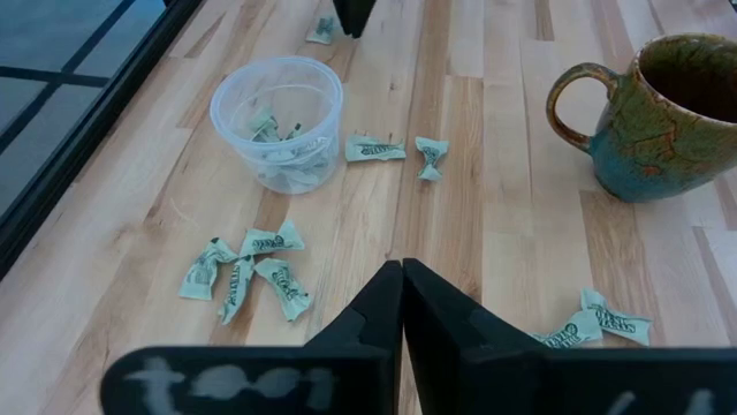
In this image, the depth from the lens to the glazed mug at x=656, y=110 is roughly 0.251 meters.
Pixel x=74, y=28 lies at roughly 2.006 meters from the camera.
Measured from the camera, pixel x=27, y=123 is 1.620 meters away.
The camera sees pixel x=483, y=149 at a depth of 0.370 meters.
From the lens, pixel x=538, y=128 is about 0.382 meters away.
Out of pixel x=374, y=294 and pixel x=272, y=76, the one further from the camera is pixel x=272, y=76.
